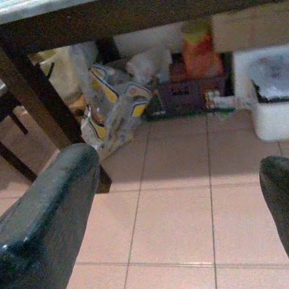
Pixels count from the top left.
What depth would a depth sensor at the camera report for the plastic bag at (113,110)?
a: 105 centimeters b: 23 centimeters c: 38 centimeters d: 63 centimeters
a
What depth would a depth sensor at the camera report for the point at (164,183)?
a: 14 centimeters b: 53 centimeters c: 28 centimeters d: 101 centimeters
d
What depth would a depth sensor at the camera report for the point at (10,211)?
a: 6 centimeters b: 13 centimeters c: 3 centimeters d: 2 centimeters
a
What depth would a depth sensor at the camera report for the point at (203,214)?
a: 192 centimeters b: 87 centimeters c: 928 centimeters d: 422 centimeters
b
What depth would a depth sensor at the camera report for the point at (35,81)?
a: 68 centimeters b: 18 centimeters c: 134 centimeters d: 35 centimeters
a
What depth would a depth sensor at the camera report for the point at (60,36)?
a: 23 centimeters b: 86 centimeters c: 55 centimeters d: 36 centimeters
c
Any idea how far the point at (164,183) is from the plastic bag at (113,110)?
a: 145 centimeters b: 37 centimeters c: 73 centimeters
b
